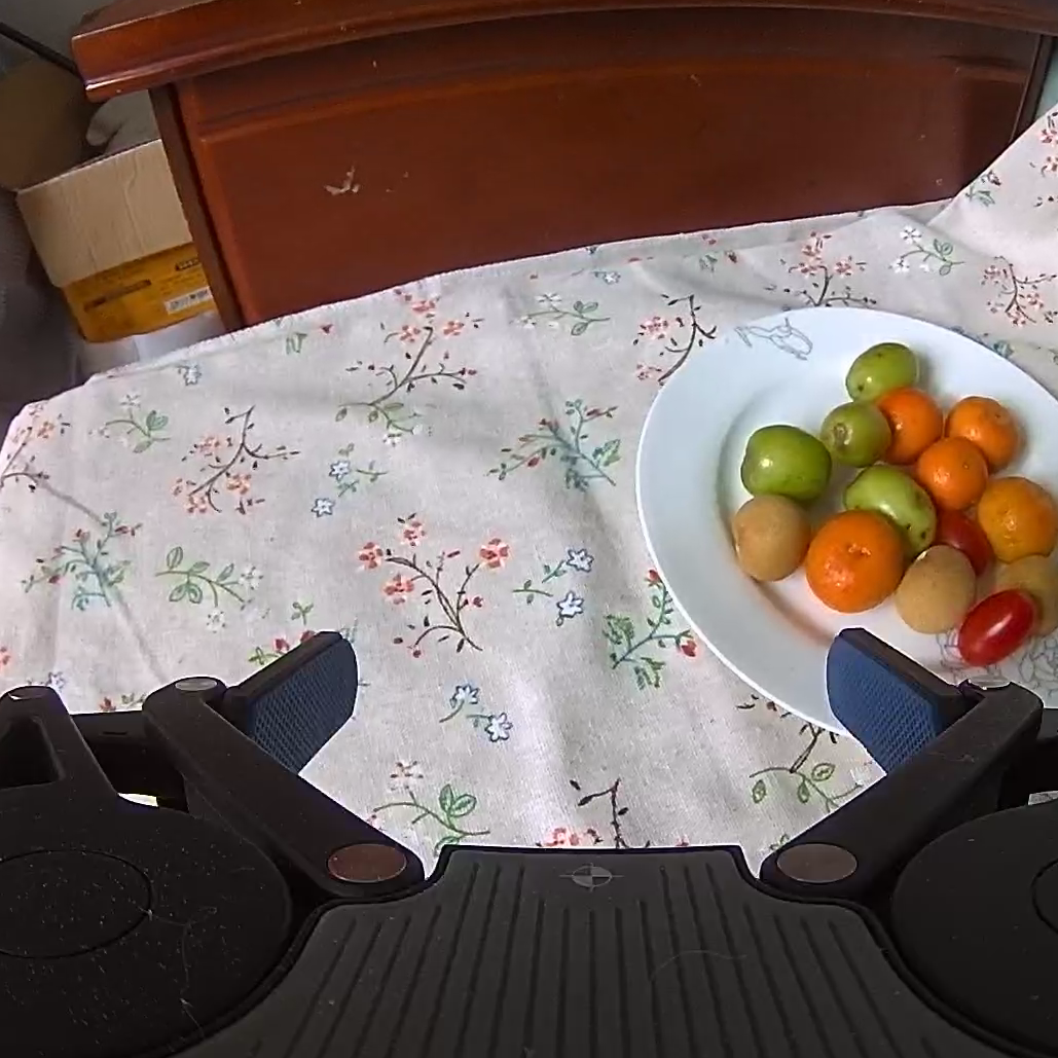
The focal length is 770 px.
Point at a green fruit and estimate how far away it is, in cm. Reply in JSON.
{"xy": [783, 461], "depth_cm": 26.0}
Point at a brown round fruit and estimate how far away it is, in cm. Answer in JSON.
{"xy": [772, 525], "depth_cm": 24.6}
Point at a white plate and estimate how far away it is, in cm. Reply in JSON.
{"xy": [777, 368], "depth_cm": 31.7}
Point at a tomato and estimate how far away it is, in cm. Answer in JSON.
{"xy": [1000, 623], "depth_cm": 21.9}
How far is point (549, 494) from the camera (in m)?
0.283
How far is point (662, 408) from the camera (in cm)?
29.5
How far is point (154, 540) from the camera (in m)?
0.268
